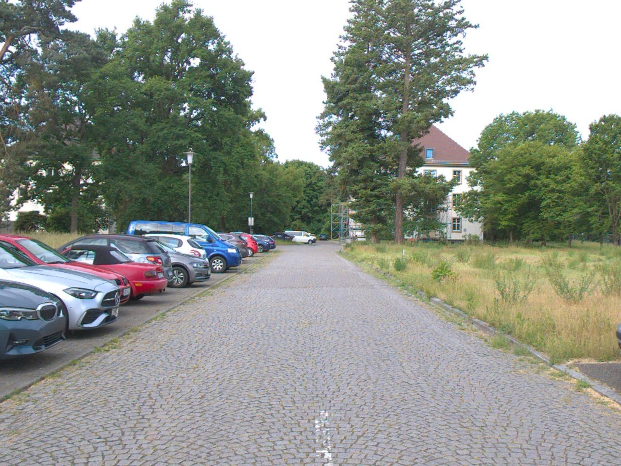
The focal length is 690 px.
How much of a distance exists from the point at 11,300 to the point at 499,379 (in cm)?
548

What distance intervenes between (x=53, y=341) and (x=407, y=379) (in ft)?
14.0

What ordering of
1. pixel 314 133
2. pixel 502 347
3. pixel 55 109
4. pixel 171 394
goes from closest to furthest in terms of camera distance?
pixel 171 394, pixel 502 347, pixel 55 109, pixel 314 133

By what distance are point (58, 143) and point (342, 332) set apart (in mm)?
56286

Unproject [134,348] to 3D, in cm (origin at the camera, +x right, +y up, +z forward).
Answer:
(-242, -152, 966)

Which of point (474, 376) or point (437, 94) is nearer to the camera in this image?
point (474, 376)

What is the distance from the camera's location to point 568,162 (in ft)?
229

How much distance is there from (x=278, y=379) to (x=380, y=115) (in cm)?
6436

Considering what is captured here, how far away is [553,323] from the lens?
10.3m

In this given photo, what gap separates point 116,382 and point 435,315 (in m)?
7.82

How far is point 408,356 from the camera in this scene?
28.8 ft

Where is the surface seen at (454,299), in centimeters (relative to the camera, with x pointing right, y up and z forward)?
(328, -144, 1564)

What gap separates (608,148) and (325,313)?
5019cm

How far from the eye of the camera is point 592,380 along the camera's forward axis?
7555 mm

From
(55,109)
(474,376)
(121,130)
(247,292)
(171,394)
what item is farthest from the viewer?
(121,130)

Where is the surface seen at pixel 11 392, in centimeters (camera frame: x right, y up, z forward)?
(-293, -149, 691)

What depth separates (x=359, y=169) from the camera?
7122 centimetres

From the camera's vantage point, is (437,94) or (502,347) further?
(437,94)

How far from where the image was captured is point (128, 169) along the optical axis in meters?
67.9

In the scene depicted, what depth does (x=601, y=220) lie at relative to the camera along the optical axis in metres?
59.4

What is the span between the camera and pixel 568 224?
68.8m

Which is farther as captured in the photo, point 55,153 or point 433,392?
point 55,153

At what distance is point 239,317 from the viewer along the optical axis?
12.8m
